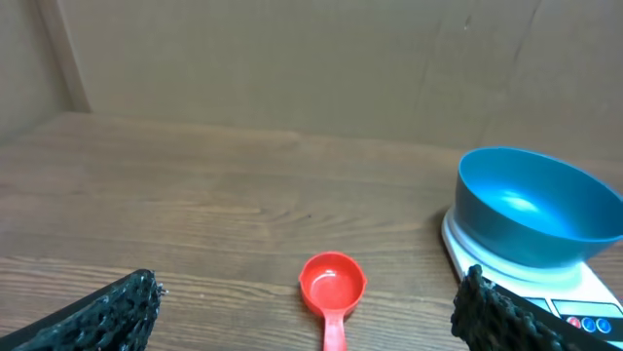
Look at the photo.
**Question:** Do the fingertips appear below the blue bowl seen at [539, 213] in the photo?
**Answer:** Yes.

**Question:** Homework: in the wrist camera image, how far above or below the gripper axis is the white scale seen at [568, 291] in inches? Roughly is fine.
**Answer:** Moving 7 inches down aligns it.

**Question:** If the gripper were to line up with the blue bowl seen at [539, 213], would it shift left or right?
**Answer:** I'm going with right.

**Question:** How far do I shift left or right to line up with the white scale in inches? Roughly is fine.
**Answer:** Estimate: 11 inches to the right.

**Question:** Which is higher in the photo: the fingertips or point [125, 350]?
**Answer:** In the photo, the fingertips appear higher than point [125, 350].

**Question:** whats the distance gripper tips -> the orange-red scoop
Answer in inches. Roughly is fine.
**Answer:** The gap is 10 inches.

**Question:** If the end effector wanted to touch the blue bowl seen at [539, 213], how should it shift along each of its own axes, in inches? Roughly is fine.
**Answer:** Shift 12 inches to the right, 6 inches down and 11 inches forward.

